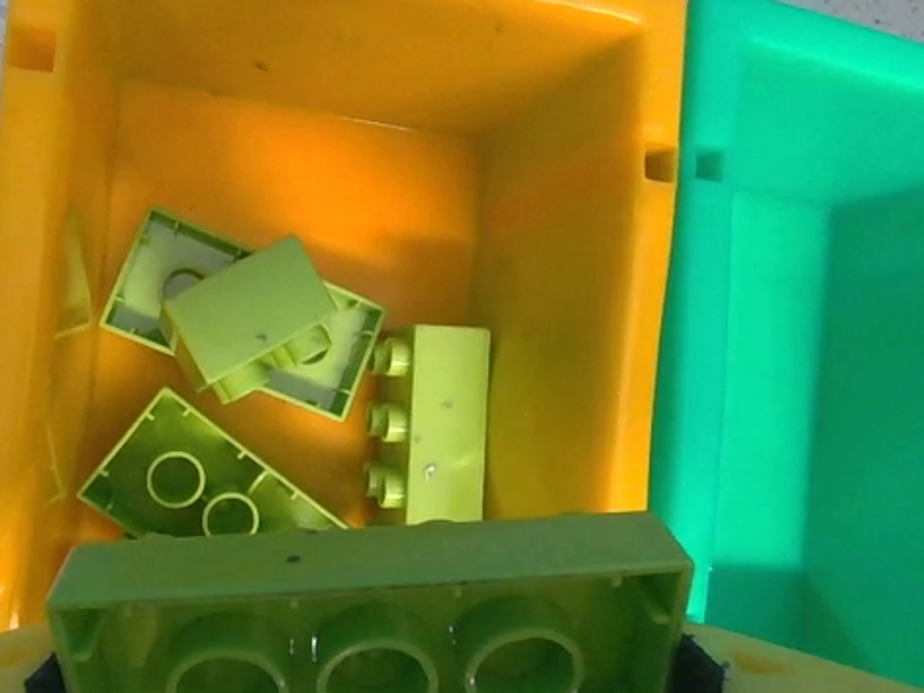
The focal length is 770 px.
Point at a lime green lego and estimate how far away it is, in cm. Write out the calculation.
Pixel: (295, 670)
Endpoints: (66, 684), (675, 642)
Size in pixels = √((675 - 66)² + (684 - 642)²) = 610 px
True size ≈ 6.3 cm
Distance = focal length · true size / size in pixels = 770 · 6.3 / 610 = 8.0 cm
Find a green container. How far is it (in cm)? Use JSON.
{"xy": [822, 464], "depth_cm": 23.8}
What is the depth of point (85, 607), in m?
0.074
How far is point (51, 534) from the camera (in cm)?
14.6
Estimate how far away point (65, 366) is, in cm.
14.1
